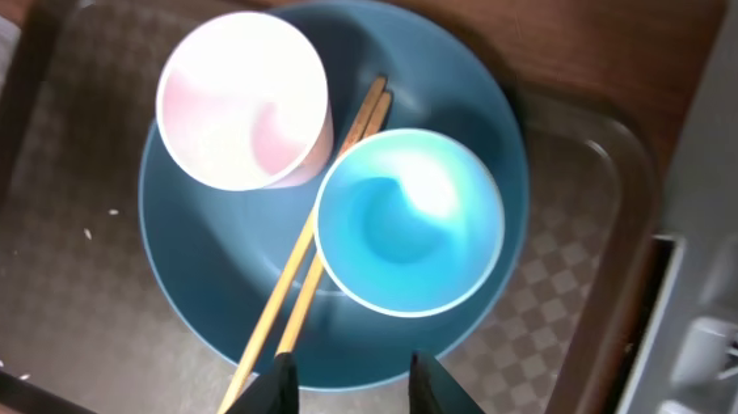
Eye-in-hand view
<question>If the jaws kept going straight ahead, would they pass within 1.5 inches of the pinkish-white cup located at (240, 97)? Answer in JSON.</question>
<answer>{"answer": false}</answer>
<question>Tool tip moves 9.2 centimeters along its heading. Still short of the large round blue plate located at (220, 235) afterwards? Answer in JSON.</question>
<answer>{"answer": true}</answer>
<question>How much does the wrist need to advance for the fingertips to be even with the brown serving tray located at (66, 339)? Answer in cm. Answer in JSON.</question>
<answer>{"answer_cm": 15.9}</answer>
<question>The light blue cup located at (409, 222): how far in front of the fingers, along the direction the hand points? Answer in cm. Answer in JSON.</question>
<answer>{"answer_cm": 16.4}</answer>
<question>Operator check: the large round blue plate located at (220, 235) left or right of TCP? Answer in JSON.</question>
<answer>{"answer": "left"}</answer>
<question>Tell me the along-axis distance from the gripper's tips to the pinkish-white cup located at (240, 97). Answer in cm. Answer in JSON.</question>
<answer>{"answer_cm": 17.1}</answer>
